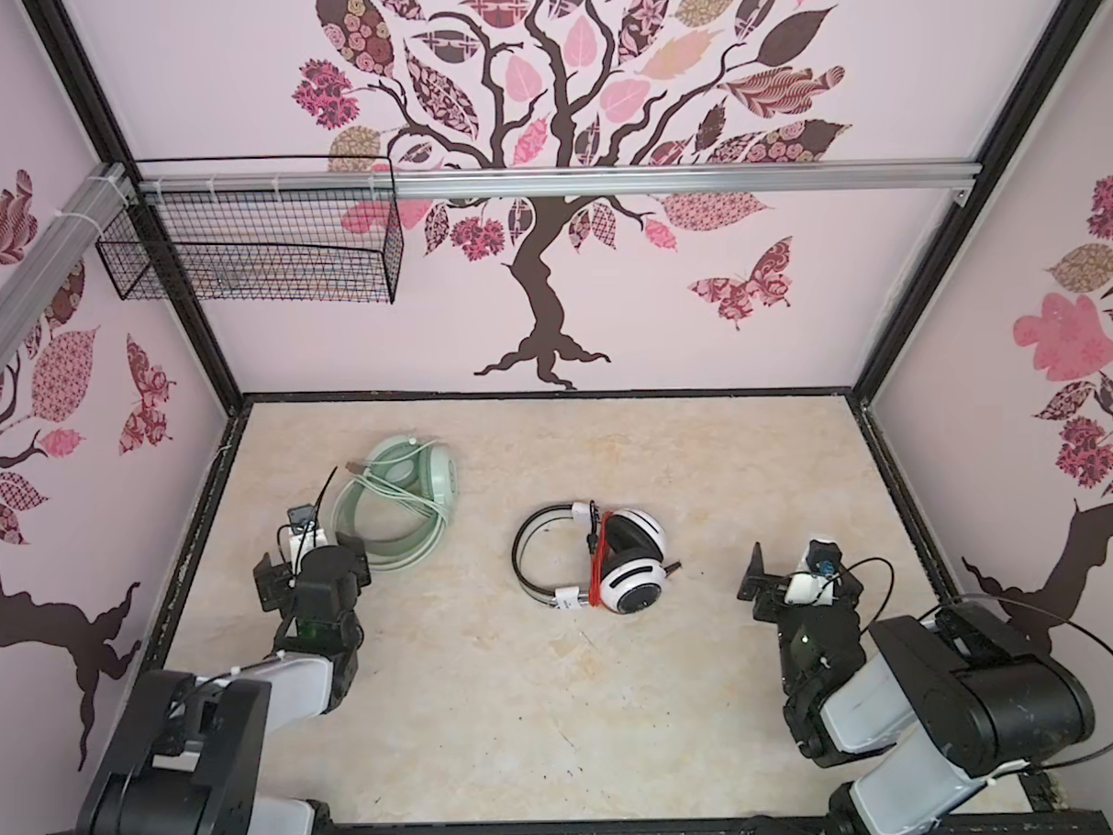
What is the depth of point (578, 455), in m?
1.15
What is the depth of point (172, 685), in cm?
48.1
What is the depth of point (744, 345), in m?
1.21
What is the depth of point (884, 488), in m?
1.11
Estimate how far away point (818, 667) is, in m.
0.71
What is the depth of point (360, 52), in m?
0.82
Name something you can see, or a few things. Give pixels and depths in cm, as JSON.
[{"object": "white black over-ear headphones", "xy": [631, 566], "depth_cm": 89.9}, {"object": "red headphone cable", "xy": [600, 537], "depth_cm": 95.2}, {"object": "mint green over-ear headphones", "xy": [397, 506], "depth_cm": 106.4}, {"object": "black wire basket", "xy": [324, 228], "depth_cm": 95.9}]
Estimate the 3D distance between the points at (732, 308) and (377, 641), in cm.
80.4
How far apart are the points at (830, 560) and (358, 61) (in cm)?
83.3
